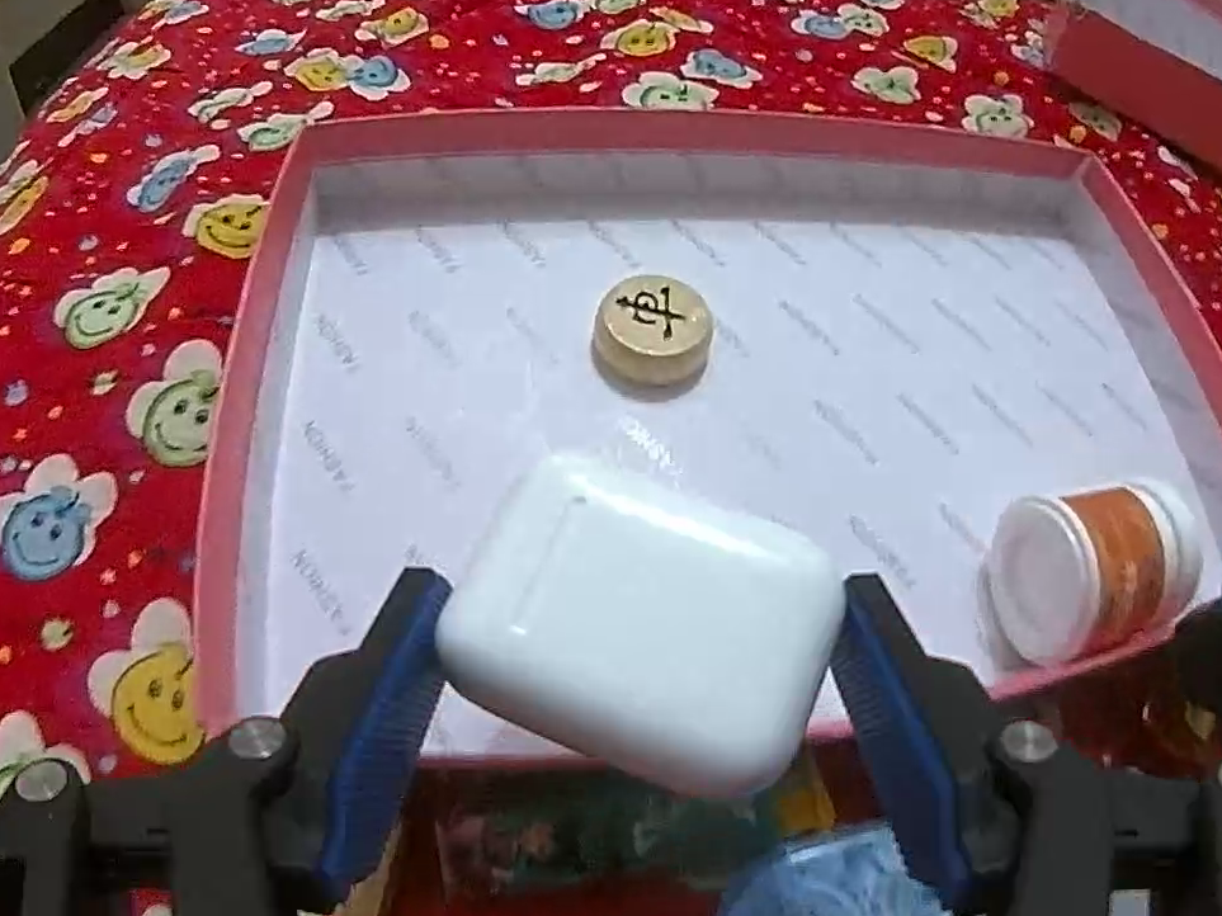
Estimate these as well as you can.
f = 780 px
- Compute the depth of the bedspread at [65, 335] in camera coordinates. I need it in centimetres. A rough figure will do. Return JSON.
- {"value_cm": 19}
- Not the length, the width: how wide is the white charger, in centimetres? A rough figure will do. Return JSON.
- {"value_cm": 5}
